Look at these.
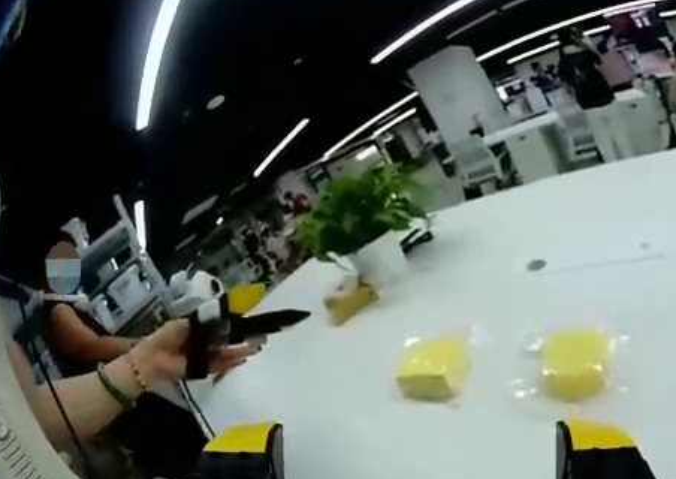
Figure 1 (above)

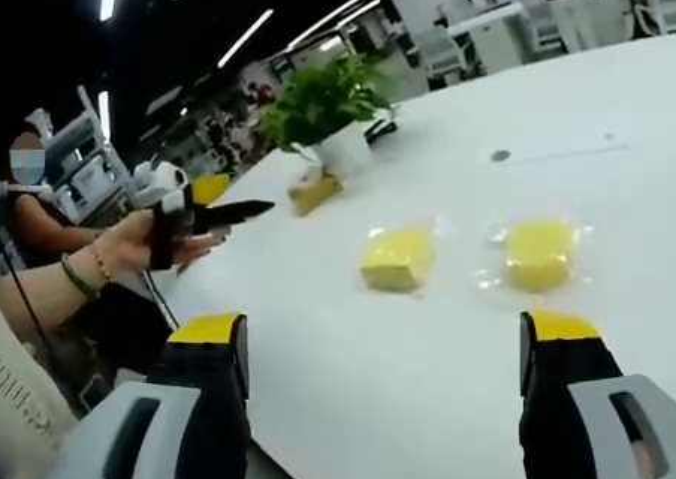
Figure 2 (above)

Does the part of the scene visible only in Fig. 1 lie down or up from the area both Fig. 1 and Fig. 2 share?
Up.
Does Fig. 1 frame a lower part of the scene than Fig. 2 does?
No.
